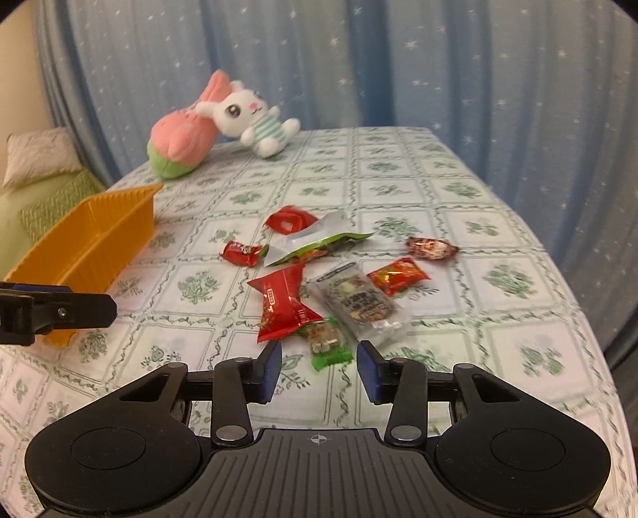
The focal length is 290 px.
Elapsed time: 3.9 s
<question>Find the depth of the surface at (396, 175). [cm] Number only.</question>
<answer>41.0</answer>
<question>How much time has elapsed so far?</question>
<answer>So far, 3.9 seconds have elapsed.</answer>
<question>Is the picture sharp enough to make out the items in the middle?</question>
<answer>Yes, the items in the middle are reasonably clear, though the image is a little soft and grainy.</answer>
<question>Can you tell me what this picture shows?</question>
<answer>A black robot gripper faces a cloth-covered table scattered with wrapped snacks, with an orange basket to the left and plush toys at the back in front of a blue curtain.</answer>
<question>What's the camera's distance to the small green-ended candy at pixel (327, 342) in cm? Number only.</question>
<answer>19.9</answer>
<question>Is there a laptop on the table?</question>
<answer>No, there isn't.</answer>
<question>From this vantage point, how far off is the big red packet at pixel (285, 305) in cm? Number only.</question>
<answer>21.5</answer>
